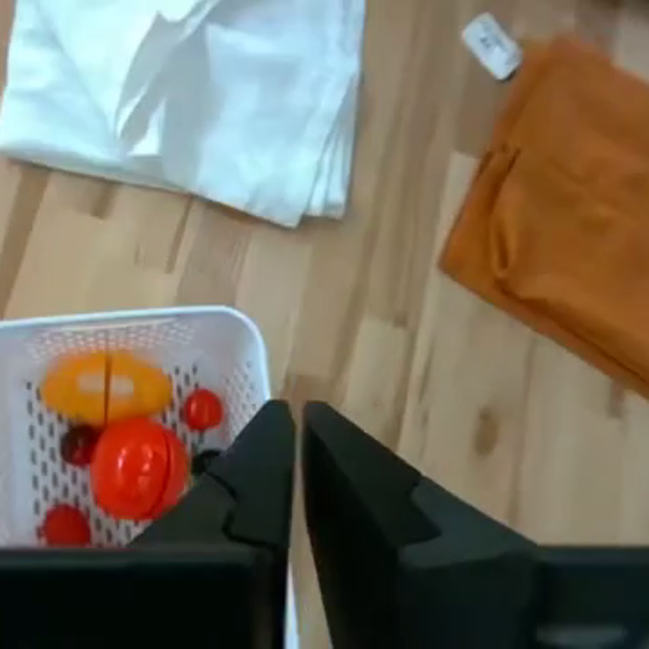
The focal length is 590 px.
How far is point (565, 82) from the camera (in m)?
0.462
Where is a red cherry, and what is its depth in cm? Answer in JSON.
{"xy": [65, 523], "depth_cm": 32.6}
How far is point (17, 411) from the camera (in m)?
0.332
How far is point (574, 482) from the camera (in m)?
0.421
